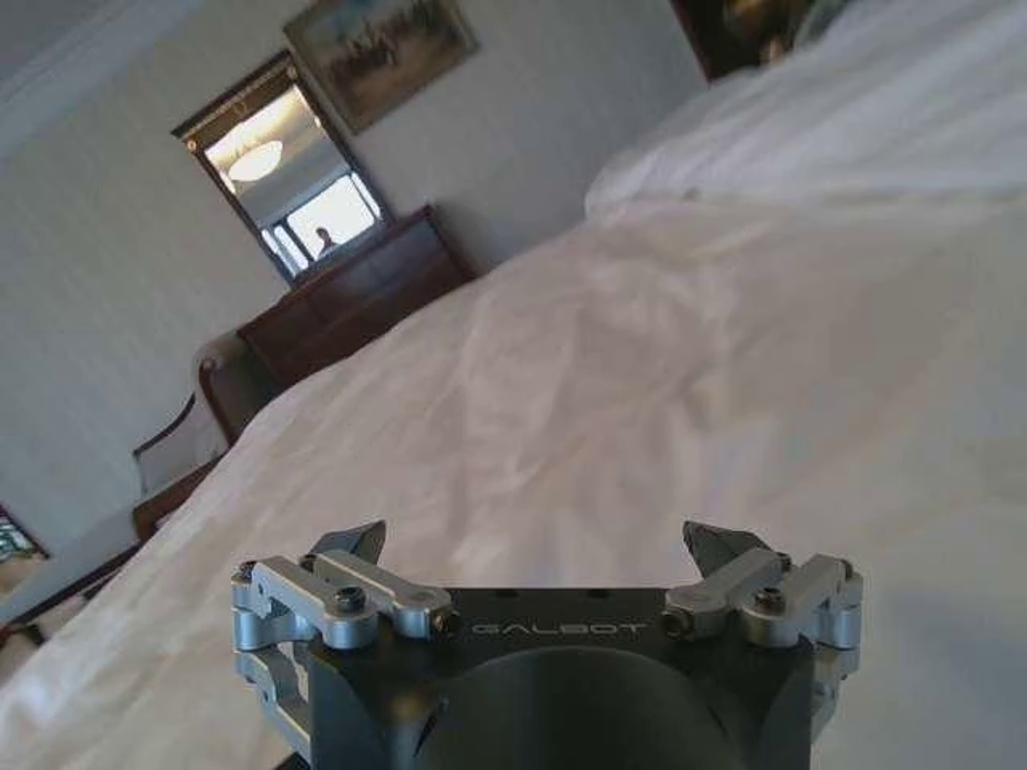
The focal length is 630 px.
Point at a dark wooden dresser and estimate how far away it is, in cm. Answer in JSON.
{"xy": [405, 268], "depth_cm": 307.8}
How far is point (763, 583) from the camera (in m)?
0.134
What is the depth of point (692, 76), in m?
3.294
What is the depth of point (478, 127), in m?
3.336
